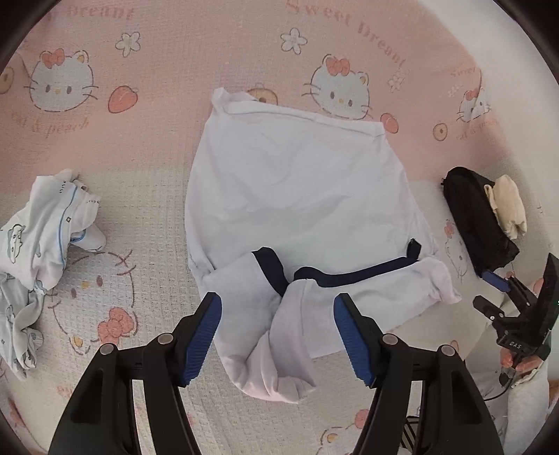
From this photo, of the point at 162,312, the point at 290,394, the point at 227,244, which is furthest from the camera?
the point at 227,244

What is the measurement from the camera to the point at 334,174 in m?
0.314

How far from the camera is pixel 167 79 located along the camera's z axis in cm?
28.0

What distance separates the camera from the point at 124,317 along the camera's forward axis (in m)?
0.164

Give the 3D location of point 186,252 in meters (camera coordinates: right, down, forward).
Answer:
(-0.093, 0.016, 0.213)

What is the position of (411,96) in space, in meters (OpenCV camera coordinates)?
(0.374, -0.387, 0.415)

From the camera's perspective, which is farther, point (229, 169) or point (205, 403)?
point (229, 169)

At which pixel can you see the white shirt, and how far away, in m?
(297, 182), 0.286 m

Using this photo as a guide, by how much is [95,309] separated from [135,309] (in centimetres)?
4.9

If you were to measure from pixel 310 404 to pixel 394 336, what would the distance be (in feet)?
0.536

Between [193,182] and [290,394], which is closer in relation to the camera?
[290,394]

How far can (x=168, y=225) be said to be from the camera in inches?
8.62

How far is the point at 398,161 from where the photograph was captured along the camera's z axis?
37.3cm

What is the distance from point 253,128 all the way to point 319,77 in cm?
20.4

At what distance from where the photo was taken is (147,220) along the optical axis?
214mm

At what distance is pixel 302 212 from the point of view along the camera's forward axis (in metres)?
0.268

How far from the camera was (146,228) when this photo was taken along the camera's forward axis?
0.210m

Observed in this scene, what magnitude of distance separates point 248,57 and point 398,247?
0.406m
